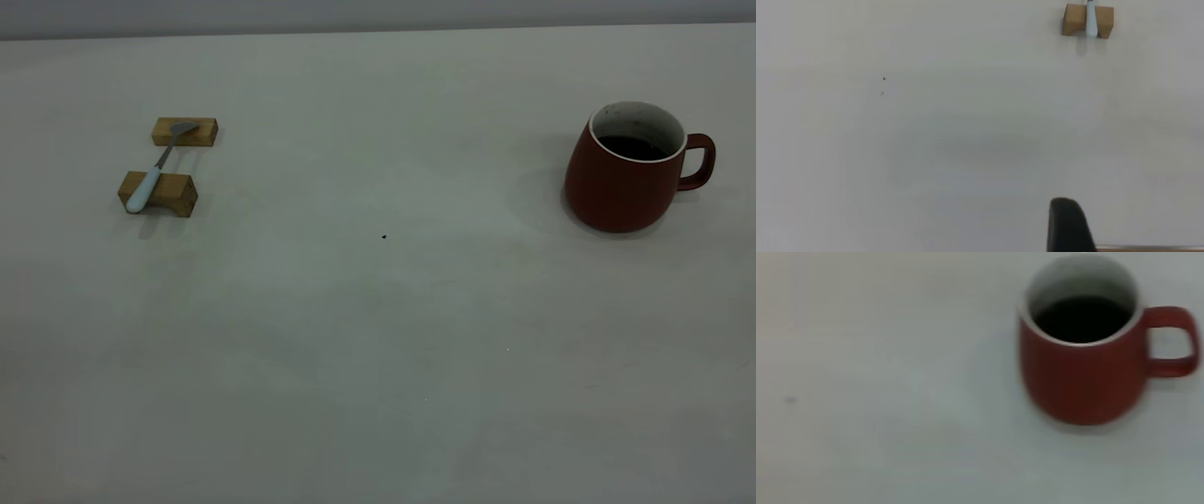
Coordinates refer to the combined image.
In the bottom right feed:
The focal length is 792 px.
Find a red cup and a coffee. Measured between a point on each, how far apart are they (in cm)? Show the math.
Red cup: at (1088, 355), depth ≈ 48.5 cm
Coffee: at (1084, 316), depth ≈ 54.7 cm
Difference across the image ≈ 3.8 cm
Depth difference = 54.7 - 48.5 = 6.2 cm
Straight-line distance = √(difference across the image² + depth difference²) = √(3.8² + 6.2²) = 7.3 cm
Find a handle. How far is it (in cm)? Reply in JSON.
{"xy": [1176, 344], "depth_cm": 59.4}
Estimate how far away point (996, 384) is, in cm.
58.2
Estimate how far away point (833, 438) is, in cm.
56.4
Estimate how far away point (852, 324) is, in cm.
61.4
